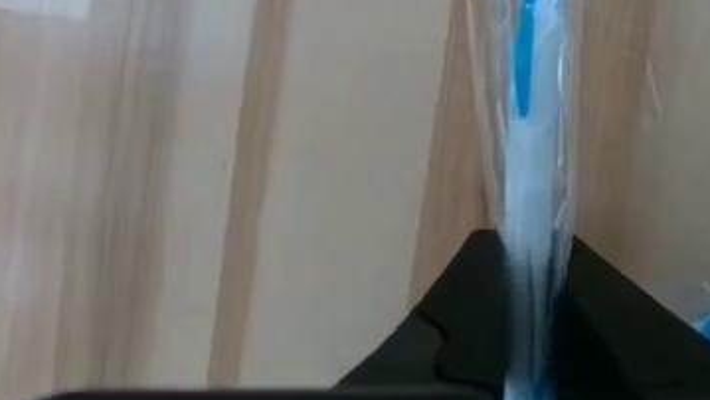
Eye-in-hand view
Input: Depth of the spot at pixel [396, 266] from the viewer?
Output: 5.2 in
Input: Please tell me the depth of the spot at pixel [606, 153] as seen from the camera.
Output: 4.4 in
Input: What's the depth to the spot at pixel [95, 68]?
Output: 6.3 in
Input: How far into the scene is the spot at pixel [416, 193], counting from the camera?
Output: 5.1 in
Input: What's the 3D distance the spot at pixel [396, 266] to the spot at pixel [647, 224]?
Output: 2.0 in
